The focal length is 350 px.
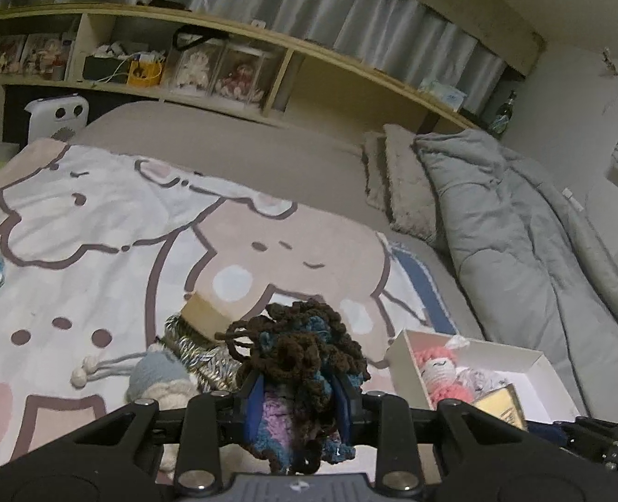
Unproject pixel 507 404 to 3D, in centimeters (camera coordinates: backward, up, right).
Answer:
(-19.0, -9.9, 13.6)

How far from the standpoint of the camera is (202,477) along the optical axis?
5.6 centimetres

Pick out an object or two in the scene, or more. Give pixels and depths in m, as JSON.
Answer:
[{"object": "tan block", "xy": [202, 322], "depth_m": 0.267}, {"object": "box", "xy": [540, 364], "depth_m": 0.467}, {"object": "blue-capped crochet doll", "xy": [160, 373], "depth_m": 0.221}, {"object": "grey duvet", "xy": [531, 239], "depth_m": 0.708}, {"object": "cartoon blanket", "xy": [68, 239], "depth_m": 0.345}]

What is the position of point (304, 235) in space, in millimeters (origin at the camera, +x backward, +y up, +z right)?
(-568, 26, -8)

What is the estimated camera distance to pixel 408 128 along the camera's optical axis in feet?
4.45

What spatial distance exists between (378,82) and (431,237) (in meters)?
0.55

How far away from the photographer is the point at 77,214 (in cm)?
38.7

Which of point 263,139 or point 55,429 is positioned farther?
point 263,139

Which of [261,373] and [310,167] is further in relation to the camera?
[310,167]

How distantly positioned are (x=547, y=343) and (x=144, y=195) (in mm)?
712

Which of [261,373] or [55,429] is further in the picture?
[55,429]

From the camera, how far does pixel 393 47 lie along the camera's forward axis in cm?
119.8

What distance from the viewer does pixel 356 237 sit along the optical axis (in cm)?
61.4

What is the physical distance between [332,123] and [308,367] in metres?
1.31

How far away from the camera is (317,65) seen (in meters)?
1.20

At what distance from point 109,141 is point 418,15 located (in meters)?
1.25

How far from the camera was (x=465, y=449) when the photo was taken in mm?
63

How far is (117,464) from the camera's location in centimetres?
5.4
